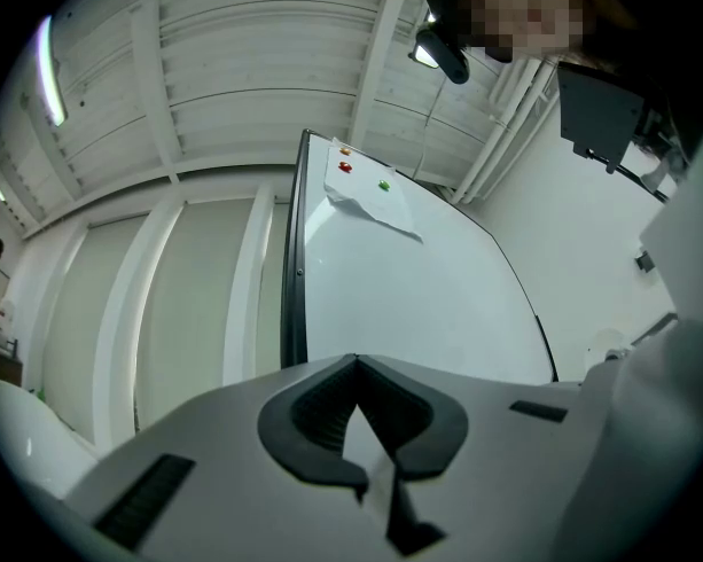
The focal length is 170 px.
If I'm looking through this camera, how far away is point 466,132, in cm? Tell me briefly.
The image puts point 466,132 at a depth of 126.0 cm.
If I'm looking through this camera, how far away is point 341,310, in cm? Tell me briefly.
The image puts point 341,310 at a depth of 17.6 cm.
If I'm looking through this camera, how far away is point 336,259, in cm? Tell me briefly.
The image puts point 336,259 at a depth of 20.5 cm.
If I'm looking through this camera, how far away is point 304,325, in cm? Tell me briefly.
The image puts point 304,325 at a depth of 14.9 cm.
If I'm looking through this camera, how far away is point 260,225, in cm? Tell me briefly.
The image puts point 260,225 at a depth of 108.8 cm.
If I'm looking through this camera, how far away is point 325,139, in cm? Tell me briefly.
The image puts point 325,139 at a depth of 40.0 cm.
